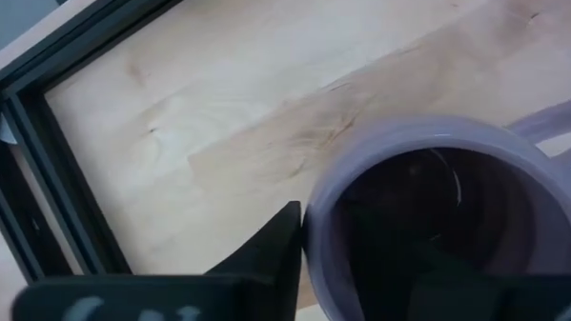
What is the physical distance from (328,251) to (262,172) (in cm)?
11.5

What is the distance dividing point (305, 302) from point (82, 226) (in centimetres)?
17.7

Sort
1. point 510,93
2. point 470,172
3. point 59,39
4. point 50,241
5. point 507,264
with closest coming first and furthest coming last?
point 507,264
point 470,172
point 510,93
point 59,39
point 50,241

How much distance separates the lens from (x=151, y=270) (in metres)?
0.245

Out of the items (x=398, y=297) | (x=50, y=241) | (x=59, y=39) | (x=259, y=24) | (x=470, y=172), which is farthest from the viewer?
(x=50, y=241)

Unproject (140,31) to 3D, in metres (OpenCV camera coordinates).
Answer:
(-0.102, -0.090, 0.218)

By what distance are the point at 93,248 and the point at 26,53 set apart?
0.492ft

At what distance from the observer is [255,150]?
210 millimetres

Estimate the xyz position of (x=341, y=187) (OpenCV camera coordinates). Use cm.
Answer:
(1.7, 0.8, 9.2)

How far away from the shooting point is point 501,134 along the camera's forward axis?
8.7 cm

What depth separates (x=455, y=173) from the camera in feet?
0.511

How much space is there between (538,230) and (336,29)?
0.475ft

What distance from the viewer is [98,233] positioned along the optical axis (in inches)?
9.57

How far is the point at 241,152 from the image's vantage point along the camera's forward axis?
213 mm

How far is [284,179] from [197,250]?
88 mm

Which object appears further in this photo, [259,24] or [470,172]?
[259,24]

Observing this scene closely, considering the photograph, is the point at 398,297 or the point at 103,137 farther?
the point at 103,137

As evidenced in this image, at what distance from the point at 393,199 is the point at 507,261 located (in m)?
0.061

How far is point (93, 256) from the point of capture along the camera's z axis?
0.238 meters

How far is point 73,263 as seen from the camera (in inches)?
9.96

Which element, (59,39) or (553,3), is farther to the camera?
(59,39)

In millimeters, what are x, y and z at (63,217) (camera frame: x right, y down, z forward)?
(-170, 44, 238)

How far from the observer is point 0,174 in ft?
0.815
